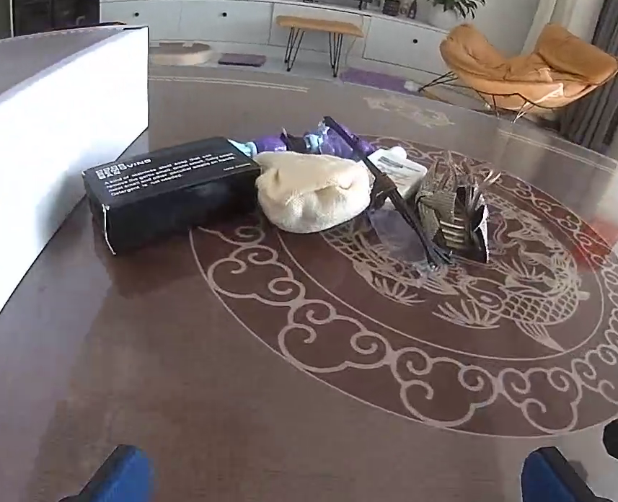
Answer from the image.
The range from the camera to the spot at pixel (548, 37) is 2035 millimeters.
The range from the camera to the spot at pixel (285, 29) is 2547 millimeters.
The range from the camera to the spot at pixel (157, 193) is 241 millimeters.
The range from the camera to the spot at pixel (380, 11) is 2568 millimeters.
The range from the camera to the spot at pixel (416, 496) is 154 millimeters.
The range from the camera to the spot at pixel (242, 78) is 556 millimeters.
